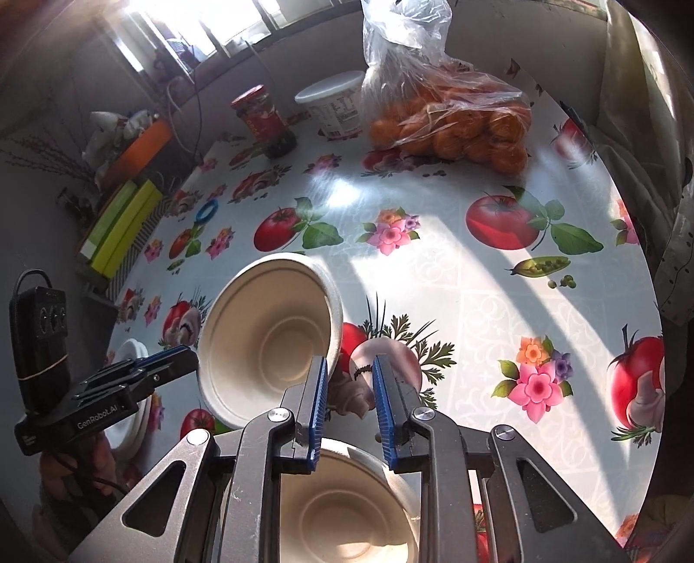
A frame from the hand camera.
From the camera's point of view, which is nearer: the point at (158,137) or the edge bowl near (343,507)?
Closer: the edge bowl near (343,507)
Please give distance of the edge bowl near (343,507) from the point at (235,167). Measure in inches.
Just about 23.5 inches.
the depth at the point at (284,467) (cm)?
6.4 centimetres, roughly.
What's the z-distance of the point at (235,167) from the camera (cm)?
I'd estimate 49.3 centimetres.
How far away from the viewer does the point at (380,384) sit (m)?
Roughly 0.099 metres.
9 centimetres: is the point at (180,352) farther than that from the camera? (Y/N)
Y
